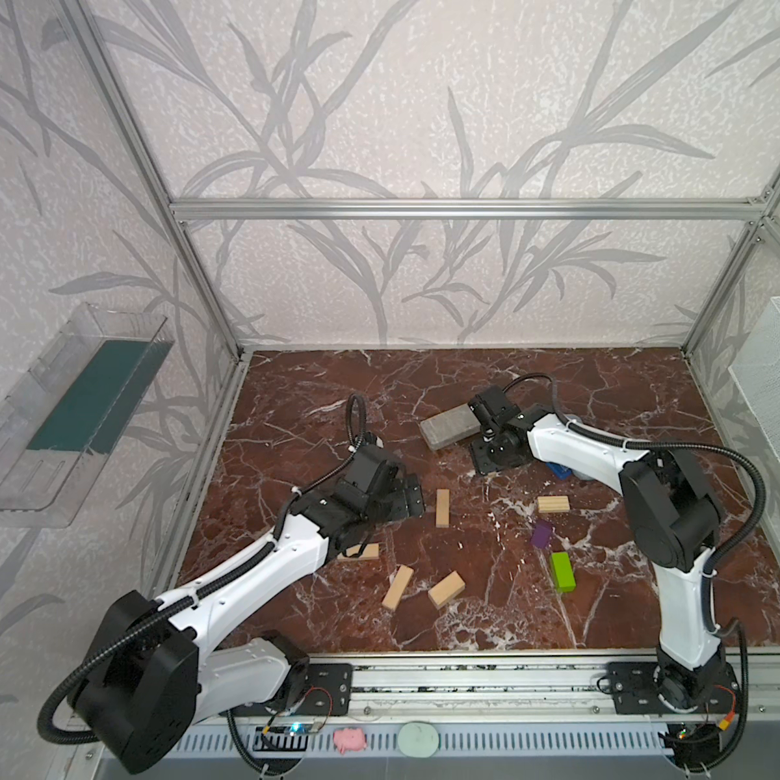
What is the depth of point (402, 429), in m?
1.081
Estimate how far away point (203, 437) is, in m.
1.126
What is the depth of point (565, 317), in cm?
122.1
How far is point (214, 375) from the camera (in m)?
1.205
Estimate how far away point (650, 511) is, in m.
0.526
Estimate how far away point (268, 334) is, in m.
1.245
